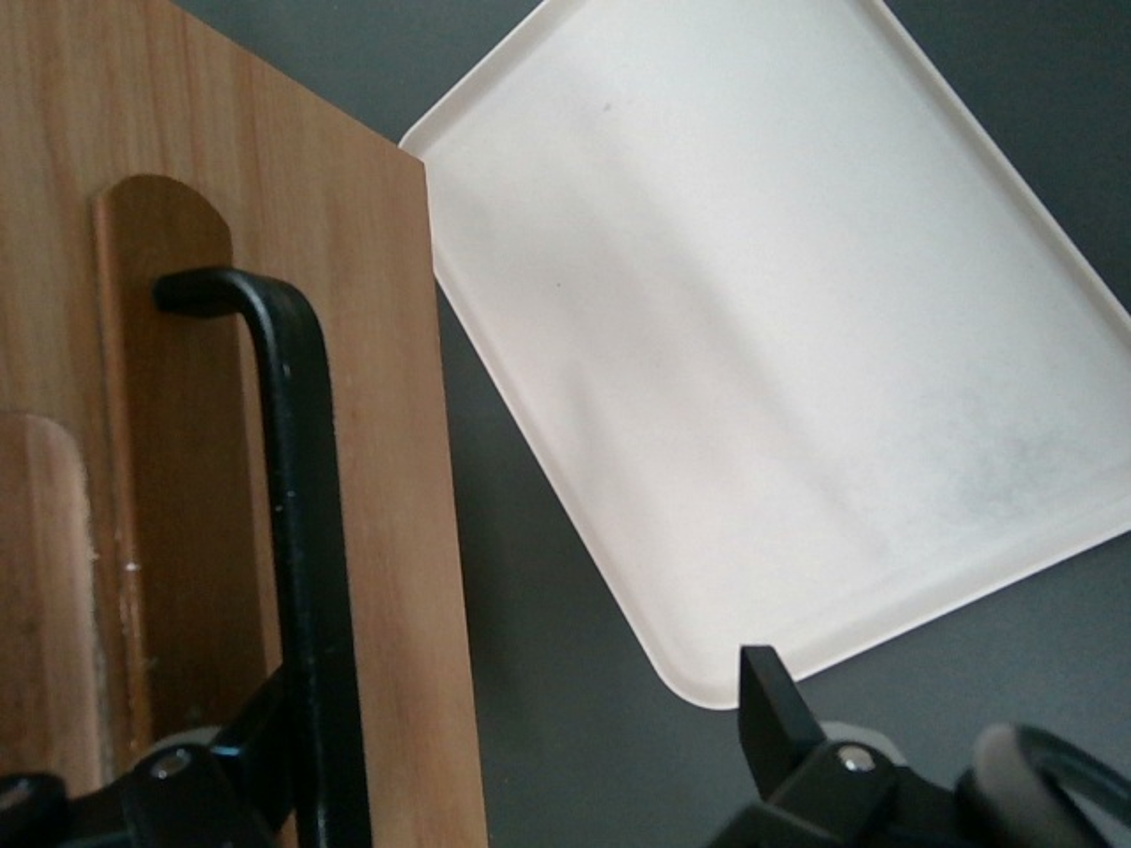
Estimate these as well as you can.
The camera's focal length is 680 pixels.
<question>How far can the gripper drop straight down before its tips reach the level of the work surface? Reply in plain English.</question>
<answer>The fingertips are 225 mm off the work surface.</answer>
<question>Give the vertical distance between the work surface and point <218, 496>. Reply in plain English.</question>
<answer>Relative to the work surface, the height of point <218, 496> is 254 mm.</answer>
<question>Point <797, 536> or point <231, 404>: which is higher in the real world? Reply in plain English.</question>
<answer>Of point <797, 536> and point <231, 404>, point <231, 404> is higher.</answer>
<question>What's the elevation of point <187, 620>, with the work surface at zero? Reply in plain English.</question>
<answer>Relative to the work surface, the height of point <187, 620> is 266 mm.</answer>
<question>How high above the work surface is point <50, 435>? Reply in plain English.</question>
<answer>Relative to the work surface, the height of point <50, 435> is 283 mm.</answer>
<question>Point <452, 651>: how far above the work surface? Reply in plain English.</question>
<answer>Point <452, 651> is 179 mm above the work surface.</answer>
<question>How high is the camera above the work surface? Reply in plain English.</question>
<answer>The camera is 362 mm above the work surface.</answer>
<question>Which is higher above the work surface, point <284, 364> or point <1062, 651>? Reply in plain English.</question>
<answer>Of point <284, 364> and point <1062, 651>, point <284, 364> is higher.</answer>
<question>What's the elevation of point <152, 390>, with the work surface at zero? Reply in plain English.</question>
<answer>Relative to the work surface, the height of point <152, 390> is 266 mm.</answer>
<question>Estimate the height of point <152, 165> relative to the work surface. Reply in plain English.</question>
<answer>Relative to the work surface, the height of point <152, 165> is 257 mm.</answer>
